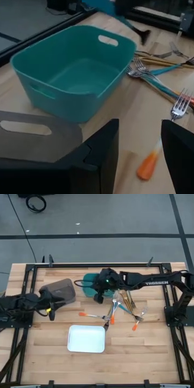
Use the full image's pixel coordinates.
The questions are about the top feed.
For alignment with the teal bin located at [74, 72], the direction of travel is left.
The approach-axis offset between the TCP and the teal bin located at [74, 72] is 304mm.
